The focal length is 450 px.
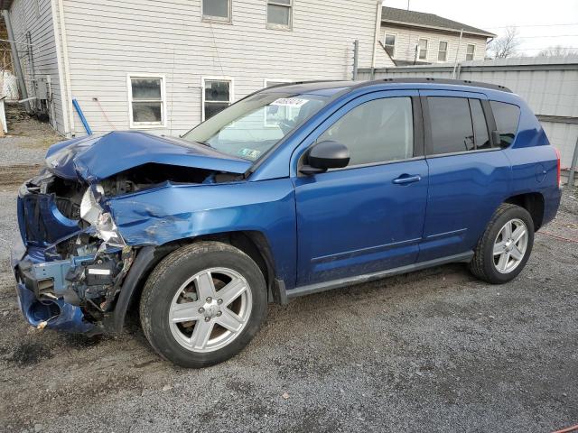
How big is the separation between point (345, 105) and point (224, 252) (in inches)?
53.0

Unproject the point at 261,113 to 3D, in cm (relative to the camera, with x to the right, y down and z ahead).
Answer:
(-22, -84, 363)

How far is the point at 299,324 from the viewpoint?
339 centimetres

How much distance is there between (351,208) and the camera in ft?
10.1

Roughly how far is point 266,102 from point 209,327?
1.91 metres

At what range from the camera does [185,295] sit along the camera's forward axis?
2748mm

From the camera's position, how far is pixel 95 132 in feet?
37.0

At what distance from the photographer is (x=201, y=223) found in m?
2.60

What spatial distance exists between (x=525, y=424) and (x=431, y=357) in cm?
70

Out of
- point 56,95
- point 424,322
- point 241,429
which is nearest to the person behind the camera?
point 241,429

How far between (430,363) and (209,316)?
1.49 m

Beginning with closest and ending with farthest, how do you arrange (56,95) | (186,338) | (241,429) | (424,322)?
(241,429)
(186,338)
(424,322)
(56,95)

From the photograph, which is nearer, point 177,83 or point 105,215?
point 105,215

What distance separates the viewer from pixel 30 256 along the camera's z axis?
2869mm

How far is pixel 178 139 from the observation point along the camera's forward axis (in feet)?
11.7

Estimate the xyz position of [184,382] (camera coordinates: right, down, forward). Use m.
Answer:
(-0.62, 1.00, 2.66)

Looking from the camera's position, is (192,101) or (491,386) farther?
(192,101)

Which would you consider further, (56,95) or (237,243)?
(56,95)

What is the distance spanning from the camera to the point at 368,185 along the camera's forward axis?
3.15 m

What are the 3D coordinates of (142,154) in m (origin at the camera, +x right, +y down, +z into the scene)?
(-0.85, -0.36, 2.58)

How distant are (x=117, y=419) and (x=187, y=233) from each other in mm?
1047

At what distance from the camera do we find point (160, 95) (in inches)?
462

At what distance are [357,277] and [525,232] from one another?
6.67 ft
